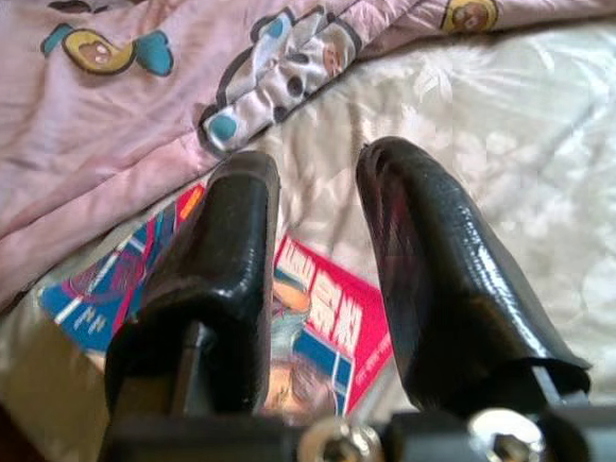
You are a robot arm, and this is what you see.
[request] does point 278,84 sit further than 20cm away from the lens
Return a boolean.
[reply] True
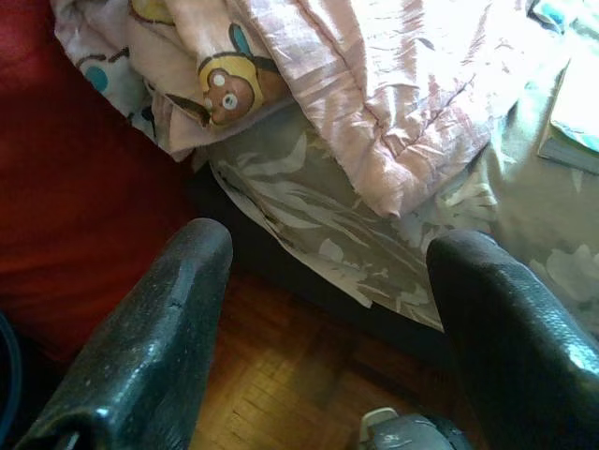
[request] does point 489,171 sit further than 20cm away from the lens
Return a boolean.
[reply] True
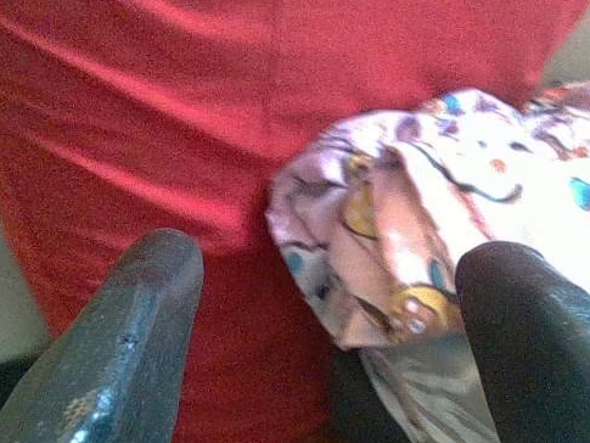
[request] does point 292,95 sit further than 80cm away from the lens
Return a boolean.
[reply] False
